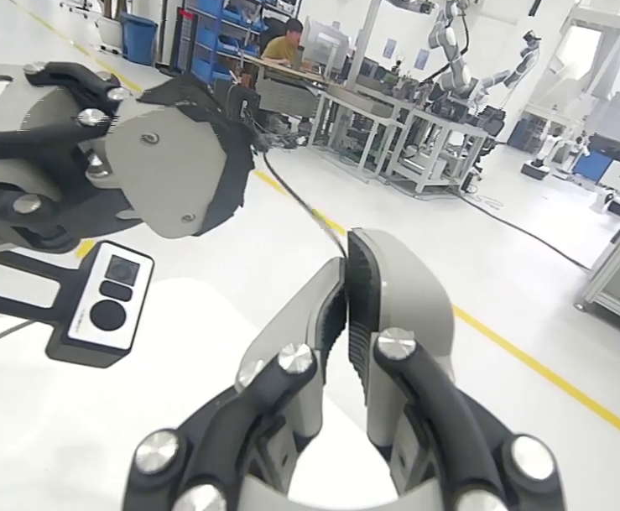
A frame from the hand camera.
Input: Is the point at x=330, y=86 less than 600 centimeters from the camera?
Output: yes
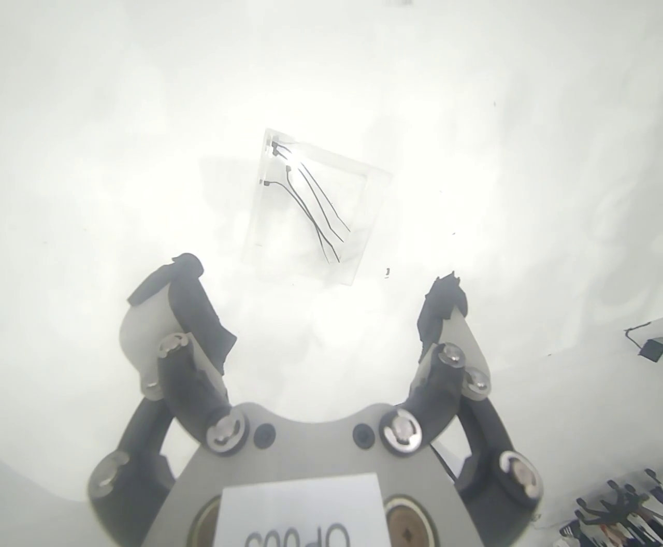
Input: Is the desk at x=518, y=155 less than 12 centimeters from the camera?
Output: no
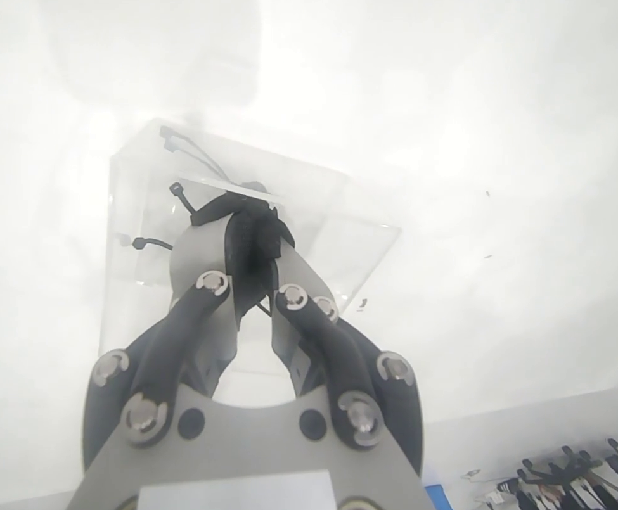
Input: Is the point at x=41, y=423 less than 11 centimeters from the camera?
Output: no
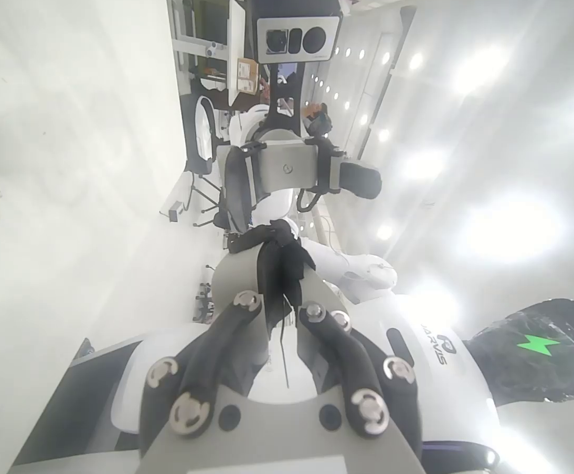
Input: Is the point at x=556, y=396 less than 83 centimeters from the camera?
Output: yes
